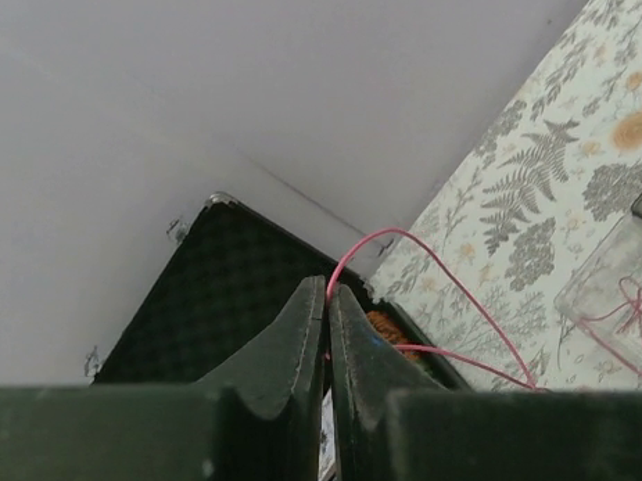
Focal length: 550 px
range the spot at x=35, y=2 to the spot at x=15, y=119 (cm):
11.0
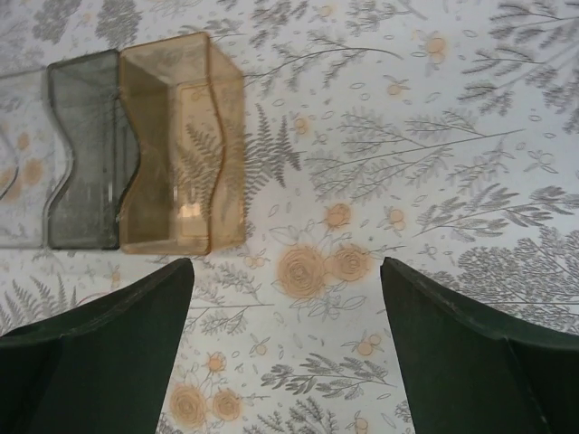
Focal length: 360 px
range the spot at x=160, y=287 to the spot at x=501, y=160 (cm):
24.3
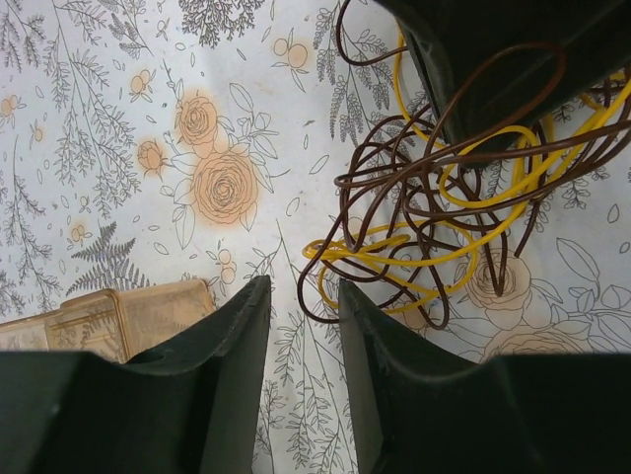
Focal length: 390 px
range the spot at x=344, y=379 to the spot at x=613, y=35 (cm):
10.7
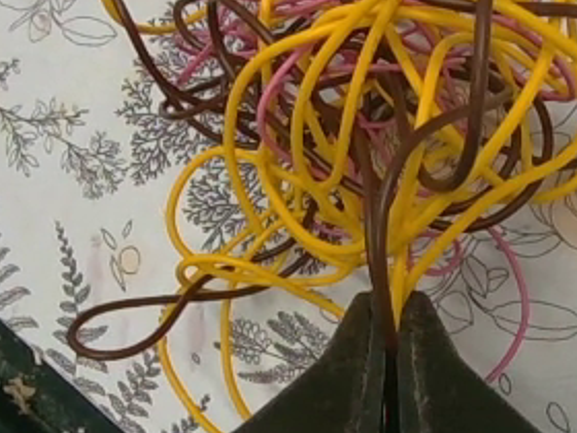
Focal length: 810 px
range the spot at x=40, y=297 to the spot at x=31, y=308 (cm):
0.4
